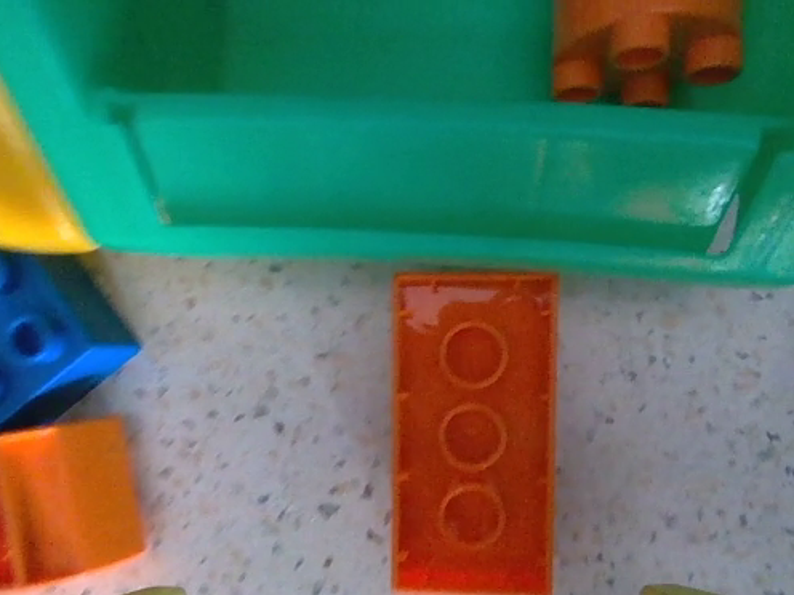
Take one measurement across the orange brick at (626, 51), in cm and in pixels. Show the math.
Physical size: about 3.0 cm
Edge pixels: (554, 51), (741, 51)
Size in the image = 741 - 554 = 187 px
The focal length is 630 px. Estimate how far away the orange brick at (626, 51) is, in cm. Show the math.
Depth = focal length * physical size / size in the image = 630 * 3.0 / 187 = 10.1 cm
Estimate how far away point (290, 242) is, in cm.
10.3
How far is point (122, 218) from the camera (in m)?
0.10
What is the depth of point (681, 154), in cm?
8.7
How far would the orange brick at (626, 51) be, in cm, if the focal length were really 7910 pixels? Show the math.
Depth = focal length * physical size / size in the image = 7910 * 3.0 / 187 = 126.9 cm
